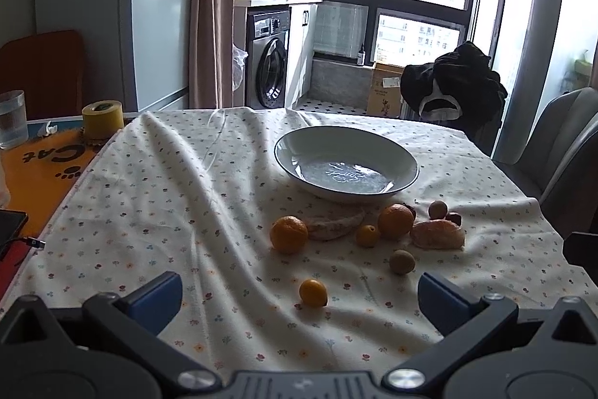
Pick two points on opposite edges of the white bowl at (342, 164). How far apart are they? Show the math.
True span ≈ 19.8 cm
Opposite edges: (274, 146), (413, 182)
Span in pixels = √((413 − 274)² + (182 − 146)²) = 144 px
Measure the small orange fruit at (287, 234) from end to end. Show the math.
True span ≈ 3.9 cm
Opposite edges: (271, 226), (305, 243)
Span in pixels = √((305 − 271)² + (243 − 226)²) = 38 px
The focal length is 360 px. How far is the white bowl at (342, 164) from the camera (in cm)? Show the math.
Depth = focal length × true span ÷ span in pixels = 360 × 19.8 ÷ 144 = 49.5 cm
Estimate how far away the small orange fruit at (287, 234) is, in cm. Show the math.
Depth = focal length × true span ÷ span in pixels = 360 × 3.9 ÷ 38 = 36.9 cm
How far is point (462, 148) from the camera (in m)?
0.662
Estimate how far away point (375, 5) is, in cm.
262.2
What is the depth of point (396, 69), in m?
2.538
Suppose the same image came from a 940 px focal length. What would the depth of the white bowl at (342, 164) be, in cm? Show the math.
Depth = focal length × true span ÷ span in pixels = 940 × 19.8 ÷ 144 = 129.2 cm
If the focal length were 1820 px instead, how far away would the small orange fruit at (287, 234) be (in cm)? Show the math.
Depth = focal length × true span ÷ span in pixels = 1820 × 3.9 ÷ 38 = 186.8 cm
